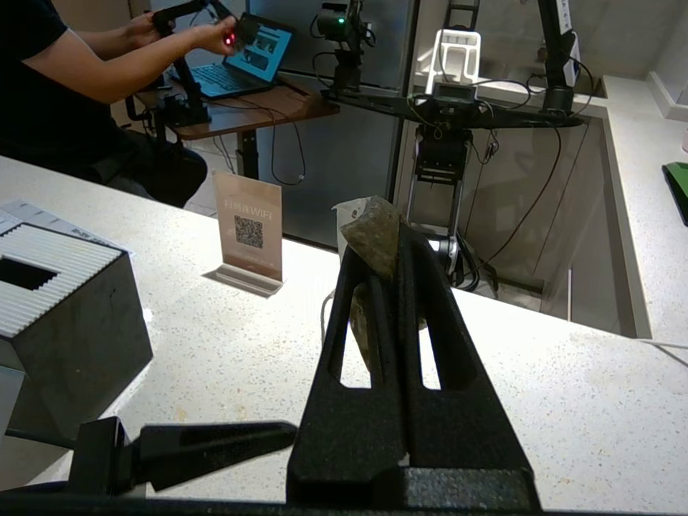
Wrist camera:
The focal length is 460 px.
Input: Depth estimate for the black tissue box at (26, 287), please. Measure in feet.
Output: 1.3ft
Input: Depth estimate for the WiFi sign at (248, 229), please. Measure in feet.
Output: 2.0ft
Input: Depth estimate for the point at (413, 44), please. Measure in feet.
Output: 5.4ft
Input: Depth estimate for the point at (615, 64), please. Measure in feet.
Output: 6.0ft
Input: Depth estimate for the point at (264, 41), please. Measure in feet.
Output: 5.2ft
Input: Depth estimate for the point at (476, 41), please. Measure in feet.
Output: 4.7ft
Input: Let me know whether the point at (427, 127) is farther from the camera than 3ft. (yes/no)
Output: Yes
